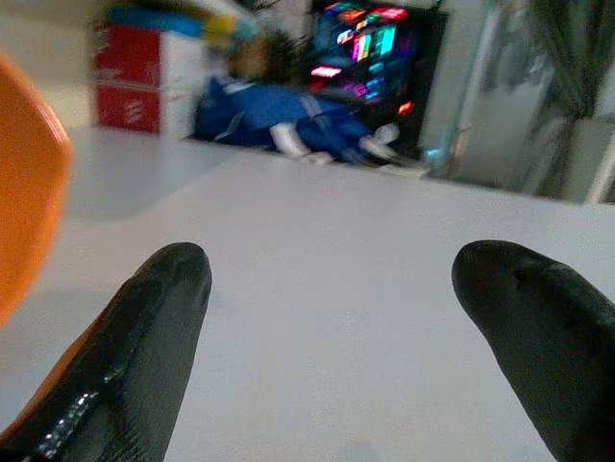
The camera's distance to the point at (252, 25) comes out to 0.998 m.
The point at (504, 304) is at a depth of 0.082 m.
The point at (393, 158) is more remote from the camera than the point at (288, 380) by 0.657 m.
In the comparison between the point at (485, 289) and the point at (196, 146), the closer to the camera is the point at (485, 289).
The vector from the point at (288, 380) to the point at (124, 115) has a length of 0.744 m.
